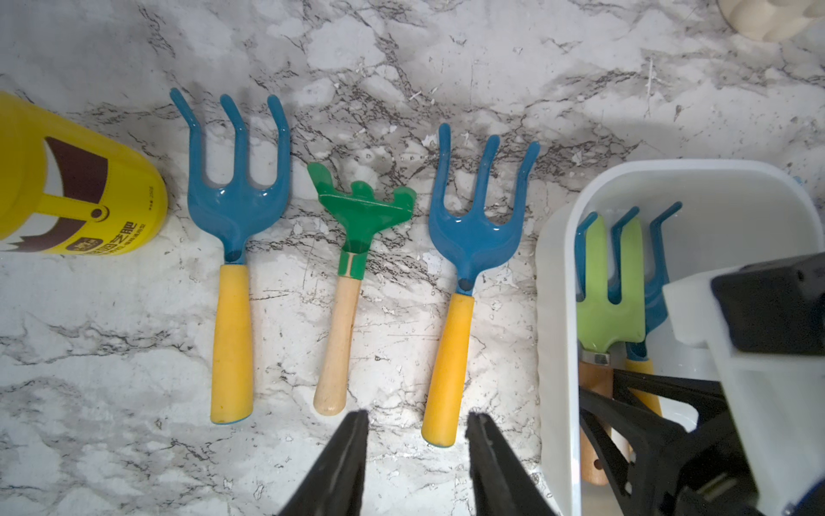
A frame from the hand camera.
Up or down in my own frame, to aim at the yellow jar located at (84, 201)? up
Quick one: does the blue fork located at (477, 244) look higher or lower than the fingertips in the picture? higher
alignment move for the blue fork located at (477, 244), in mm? right: 46, up: 1
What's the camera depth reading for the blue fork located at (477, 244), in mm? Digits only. 217
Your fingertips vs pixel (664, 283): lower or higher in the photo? lower
